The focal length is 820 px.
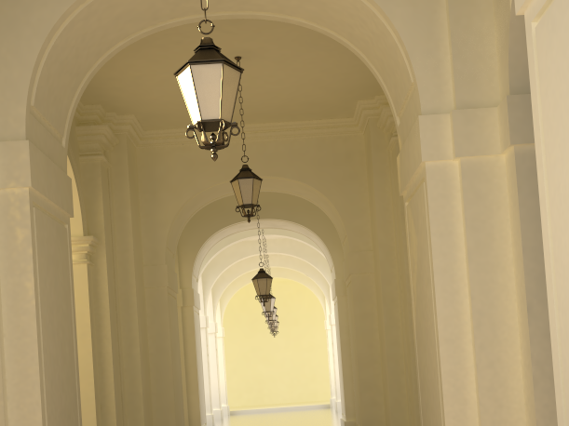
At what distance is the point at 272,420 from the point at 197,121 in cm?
2480

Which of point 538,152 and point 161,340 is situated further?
point 161,340

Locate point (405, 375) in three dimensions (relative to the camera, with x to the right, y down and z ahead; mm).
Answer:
(2188, 2918, 14445)

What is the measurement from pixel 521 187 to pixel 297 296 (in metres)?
35.7

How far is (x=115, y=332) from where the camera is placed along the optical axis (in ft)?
47.2

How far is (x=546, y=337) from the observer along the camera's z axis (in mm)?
6867

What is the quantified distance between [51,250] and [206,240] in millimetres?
12562

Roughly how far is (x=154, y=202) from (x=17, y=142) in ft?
28.3

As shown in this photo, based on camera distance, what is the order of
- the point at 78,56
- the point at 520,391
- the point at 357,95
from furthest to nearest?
the point at 357,95, the point at 78,56, the point at 520,391

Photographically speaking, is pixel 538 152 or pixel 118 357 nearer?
pixel 538 152

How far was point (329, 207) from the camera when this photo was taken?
1677cm

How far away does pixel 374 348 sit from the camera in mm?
15630

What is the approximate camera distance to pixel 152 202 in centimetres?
1620

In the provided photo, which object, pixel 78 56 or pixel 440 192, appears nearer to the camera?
pixel 440 192

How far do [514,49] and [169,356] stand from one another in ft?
33.5

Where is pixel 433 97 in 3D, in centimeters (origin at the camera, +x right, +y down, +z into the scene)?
(137, -104, 769)

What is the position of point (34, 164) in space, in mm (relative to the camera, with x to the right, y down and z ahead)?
(-2288, -431, 7703)

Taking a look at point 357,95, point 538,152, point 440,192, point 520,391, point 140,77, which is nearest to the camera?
point 538,152

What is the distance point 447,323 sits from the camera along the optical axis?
23.9 feet

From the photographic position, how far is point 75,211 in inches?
545

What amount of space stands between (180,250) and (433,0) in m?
13.6

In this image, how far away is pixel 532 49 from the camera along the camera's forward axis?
4414mm

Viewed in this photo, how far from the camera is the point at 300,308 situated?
139ft
